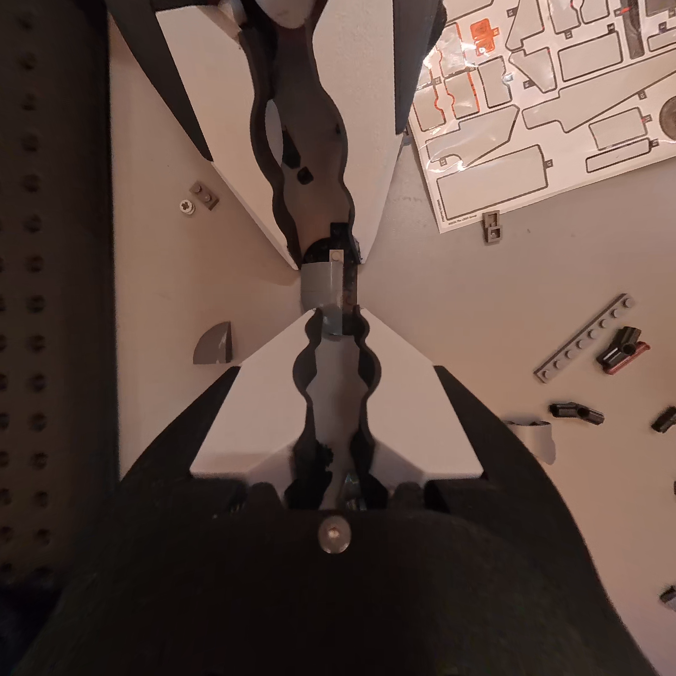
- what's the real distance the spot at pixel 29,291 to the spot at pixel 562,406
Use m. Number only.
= 0.297
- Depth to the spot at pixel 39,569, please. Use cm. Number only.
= 15.9
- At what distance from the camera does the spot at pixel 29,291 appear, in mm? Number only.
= 156
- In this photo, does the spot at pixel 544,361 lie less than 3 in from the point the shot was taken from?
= No
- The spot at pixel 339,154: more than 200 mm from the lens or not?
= No
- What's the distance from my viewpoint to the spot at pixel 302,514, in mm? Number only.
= 52
